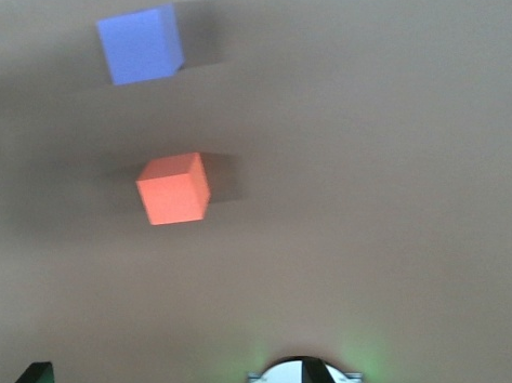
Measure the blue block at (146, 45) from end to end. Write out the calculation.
Actual span ≈ 7.5 cm
Endpoints: (106, 54), (178, 38)
Apparent span = sqrt((178 - 106)^2 + (54 - 38)^2) = 74 px
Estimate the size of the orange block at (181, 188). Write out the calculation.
Actual span ≈ 8.1 cm
Endpoints: (140, 195), (207, 184)
Apparent span = sqrt((207 - 140)^2 + (195 - 184)^2) = 68 px
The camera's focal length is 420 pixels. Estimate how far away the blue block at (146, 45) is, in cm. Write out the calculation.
Distance from the camera = focal length * actual span / apparent span = 420 * 7.5 / 74 = 42.6 cm
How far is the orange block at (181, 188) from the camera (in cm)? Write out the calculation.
Distance from the camera = focal length * actual span / apparent span = 420 * 8.1 / 68 = 50.0 cm
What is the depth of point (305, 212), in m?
0.53
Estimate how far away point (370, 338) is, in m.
0.62
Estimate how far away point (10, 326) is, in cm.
74.0
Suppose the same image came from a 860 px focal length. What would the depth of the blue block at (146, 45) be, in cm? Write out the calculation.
Distance from the camera = focal length * actual span / apparent span = 860 * 7.5 / 74 = 87.2 cm
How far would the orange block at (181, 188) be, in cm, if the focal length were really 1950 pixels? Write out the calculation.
Distance from the camera = focal length * actual span / apparent span = 1950 * 8.1 / 68 = 232.3 cm
